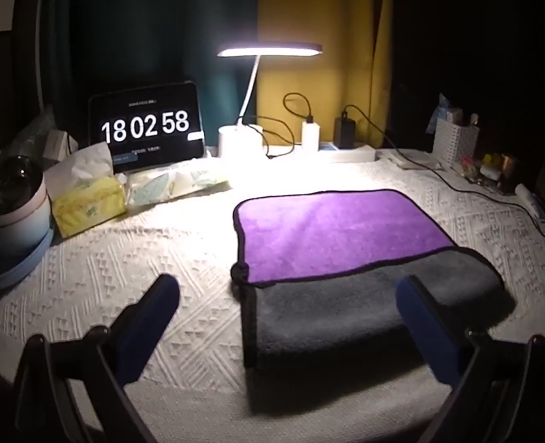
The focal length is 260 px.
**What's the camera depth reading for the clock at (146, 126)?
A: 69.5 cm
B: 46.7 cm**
B

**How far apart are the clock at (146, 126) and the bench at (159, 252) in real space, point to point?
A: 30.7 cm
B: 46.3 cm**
A

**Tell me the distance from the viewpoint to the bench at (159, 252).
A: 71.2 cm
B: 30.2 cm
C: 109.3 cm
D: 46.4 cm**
B

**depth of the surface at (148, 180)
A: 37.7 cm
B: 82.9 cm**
A

